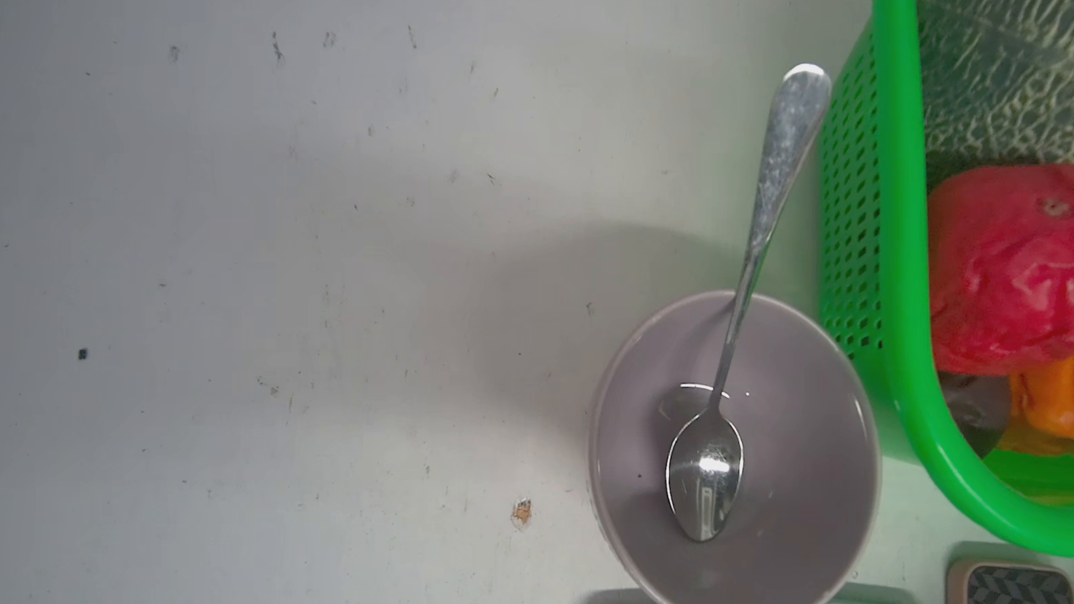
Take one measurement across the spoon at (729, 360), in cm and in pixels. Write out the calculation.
True span ≈ 16.8 cm
Edge pixels: (688, 536), (799, 65)
Span in pixels = √((799 − 688)² + (536 − 65)²) = 484 px
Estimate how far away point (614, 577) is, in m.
0.220
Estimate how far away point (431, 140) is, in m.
0.235
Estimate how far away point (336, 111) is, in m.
0.229
